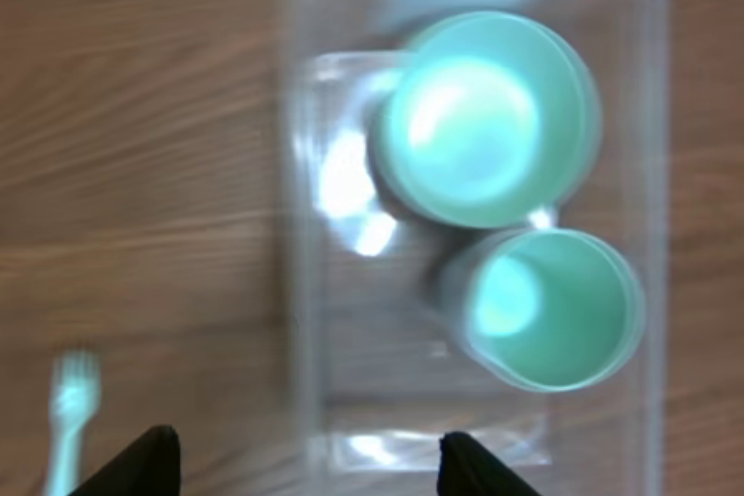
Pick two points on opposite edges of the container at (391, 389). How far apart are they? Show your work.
Physical size ≈ 25.9 cm
Opposite edges: (291, 259), (665, 259)
Apparent size = 665 − 291 = 374 px
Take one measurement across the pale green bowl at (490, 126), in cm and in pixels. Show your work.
Physical size ≈ 11.9 cm
Opposite edges: (452, 223), (533, 22)
Apparent size = √((533 − 452)² + (223 − 22)²) = 217 px
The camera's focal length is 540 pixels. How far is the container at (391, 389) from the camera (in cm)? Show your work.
Distance from the camera = focal length × physical size ÷ apparent size = 540 × 25.9 ÷ 374 = 37.4 cm
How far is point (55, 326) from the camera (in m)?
0.375
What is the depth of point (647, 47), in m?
0.360
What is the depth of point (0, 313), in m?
0.374
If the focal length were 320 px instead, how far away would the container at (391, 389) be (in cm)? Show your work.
Distance from the camera = focal length × physical size ÷ apparent size = 320 × 25.9 ÷ 374 = 22.2 cm
